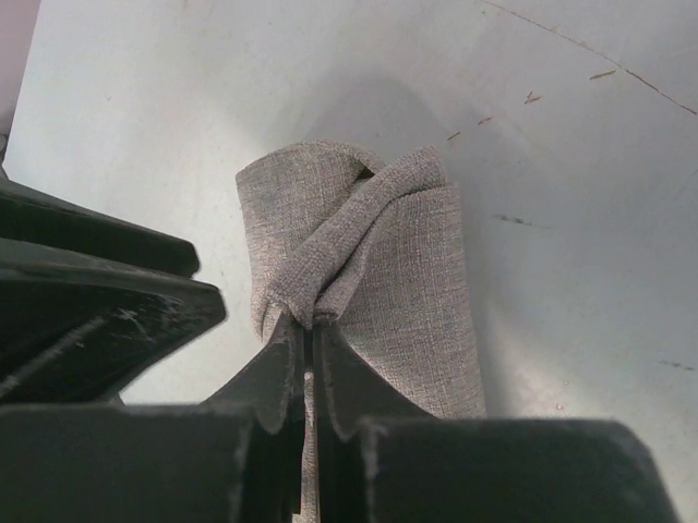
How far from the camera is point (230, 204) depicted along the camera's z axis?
0.761ft

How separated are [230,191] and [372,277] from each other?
0.396 ft

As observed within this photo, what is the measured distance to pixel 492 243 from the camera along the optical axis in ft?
0.525

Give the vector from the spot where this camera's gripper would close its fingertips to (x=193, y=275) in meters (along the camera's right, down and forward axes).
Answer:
(-0.042, -0.012, 0.014)

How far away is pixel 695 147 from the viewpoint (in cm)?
12.8

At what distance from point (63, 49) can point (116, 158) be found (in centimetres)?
10.8

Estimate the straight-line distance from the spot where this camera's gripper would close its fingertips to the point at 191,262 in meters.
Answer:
0.047

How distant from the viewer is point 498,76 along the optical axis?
15.5cm

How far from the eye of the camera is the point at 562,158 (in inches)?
5.75

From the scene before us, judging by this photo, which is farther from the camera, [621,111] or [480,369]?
[480,369]

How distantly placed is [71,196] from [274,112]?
0.210m

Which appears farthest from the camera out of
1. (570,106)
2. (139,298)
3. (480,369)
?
(480,369)

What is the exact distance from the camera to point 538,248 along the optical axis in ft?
0.498

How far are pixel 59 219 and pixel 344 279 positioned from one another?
0.083 m

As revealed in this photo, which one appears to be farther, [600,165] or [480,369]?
[480,369]

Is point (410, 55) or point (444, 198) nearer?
point (444, 198)

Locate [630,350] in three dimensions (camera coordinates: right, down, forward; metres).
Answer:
(0.080, 0.025, 0.140)

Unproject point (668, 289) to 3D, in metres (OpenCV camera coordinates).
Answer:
(0.087, 0.008, 0.134)

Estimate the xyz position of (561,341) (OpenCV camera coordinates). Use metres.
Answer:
(0.065, 0.025, 0.150)

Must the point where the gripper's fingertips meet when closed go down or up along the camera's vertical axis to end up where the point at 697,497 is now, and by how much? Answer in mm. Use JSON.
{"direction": "down", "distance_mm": 47}

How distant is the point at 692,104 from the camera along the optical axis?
12.8 centimetres

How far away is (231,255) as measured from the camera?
23.5 cm

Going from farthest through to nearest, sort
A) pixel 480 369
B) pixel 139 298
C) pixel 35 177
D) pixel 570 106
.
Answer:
pixel 35 177 > pixel 480 369 > pixel 570 106 > pixel 139 298

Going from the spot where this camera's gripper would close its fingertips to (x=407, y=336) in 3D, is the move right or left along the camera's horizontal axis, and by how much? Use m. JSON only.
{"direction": "right", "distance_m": 0.030}

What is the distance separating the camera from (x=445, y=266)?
147 mm

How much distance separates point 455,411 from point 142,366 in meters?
0.095
